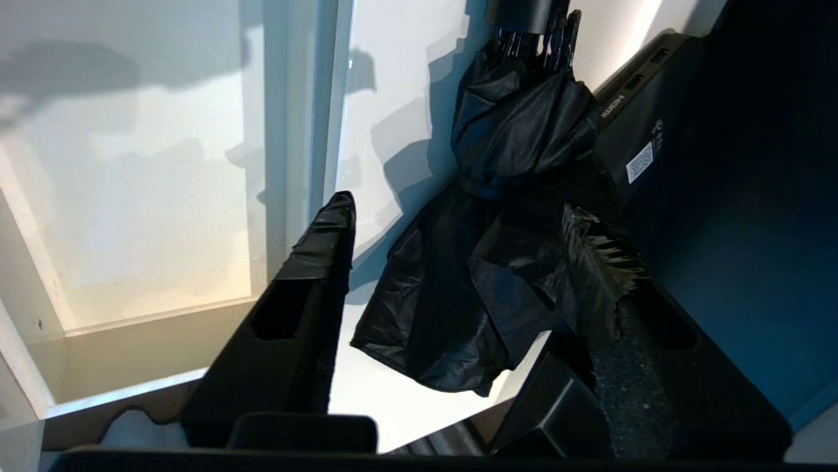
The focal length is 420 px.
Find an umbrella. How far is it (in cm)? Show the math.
Position in the image: (461, 307)
Opposite edges: (434, 388), (571, 68)
Apparent size = √((571 - 434)² + (388 - 68)²) = 348 px
Real size ≈ 19.6 cm
Depth = focal length × real size / apparent size = 420 × 19.6 / 348 = 23.7 cm
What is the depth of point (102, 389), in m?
0.329
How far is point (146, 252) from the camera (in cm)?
33.9
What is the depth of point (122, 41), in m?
0.253
